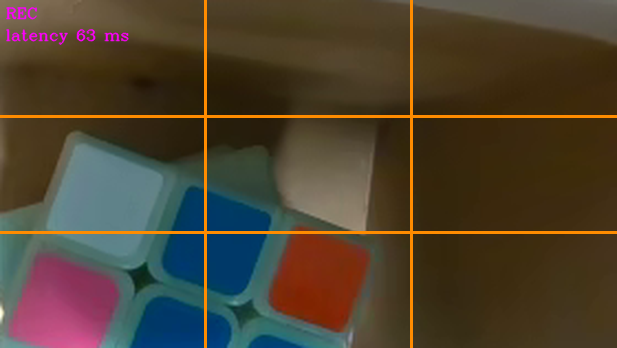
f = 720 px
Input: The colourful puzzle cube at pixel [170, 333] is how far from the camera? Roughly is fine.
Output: about 4 inches
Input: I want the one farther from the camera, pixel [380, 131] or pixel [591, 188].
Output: pixel [380, 131]
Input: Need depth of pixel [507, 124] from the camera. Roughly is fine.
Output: about 5 inches
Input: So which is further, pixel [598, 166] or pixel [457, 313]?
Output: pixel [457, 313]
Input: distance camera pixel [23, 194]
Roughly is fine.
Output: about 6 inches
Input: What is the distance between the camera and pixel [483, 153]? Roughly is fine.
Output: about 6 inches
